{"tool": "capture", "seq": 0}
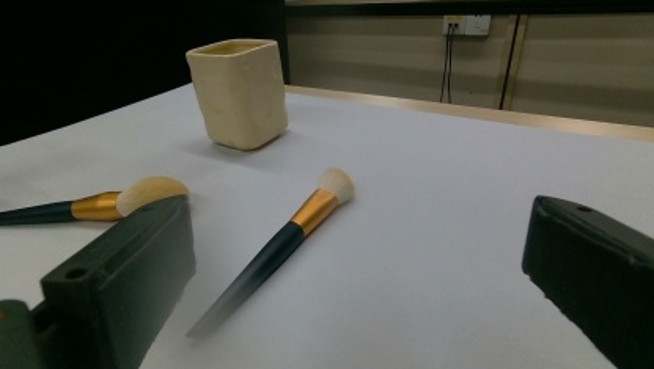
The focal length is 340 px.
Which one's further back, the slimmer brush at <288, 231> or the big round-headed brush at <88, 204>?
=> That's the big round-headed brush.
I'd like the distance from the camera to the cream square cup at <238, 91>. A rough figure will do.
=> I'd estimate 0.35 m.
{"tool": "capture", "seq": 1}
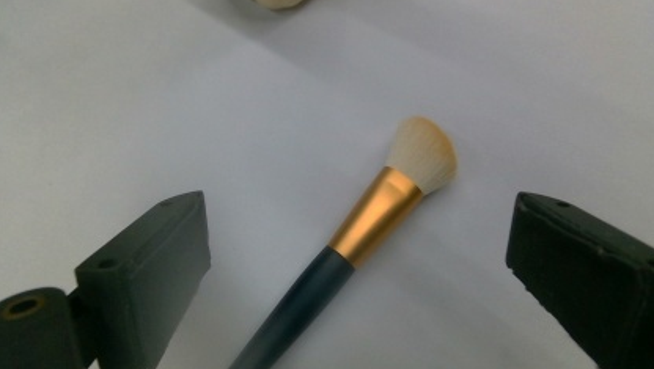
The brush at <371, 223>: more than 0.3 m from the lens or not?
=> No.
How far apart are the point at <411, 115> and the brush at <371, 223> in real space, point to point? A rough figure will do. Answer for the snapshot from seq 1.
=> About 0.07 m, straight-line.
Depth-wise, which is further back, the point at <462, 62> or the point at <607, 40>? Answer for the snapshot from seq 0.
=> I'd go with the point at <462, 62>.
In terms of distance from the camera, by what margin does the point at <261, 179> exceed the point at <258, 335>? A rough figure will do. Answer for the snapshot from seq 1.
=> My estimate is 0.04 m.
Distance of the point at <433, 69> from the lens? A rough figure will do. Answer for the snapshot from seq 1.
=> Depth: 0.20 m.
